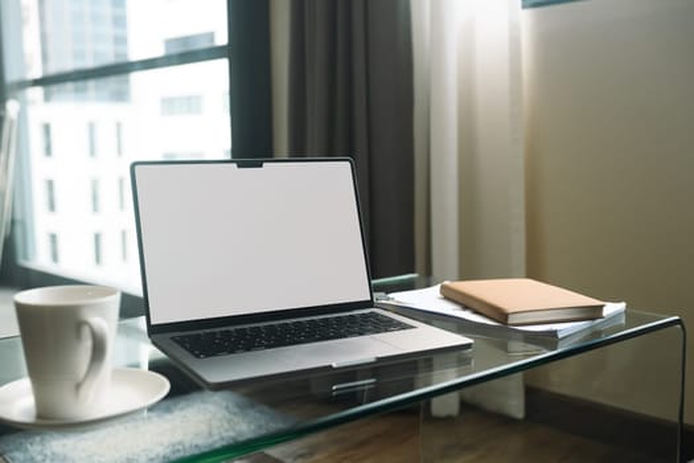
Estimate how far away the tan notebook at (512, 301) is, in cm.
106.4
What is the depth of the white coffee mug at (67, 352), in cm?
68.0
